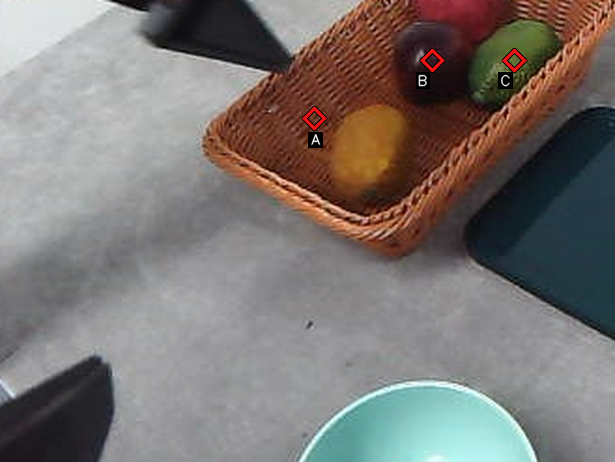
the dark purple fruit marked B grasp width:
2.2 inches
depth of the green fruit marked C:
23.3 inches
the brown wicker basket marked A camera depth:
25.6 inches
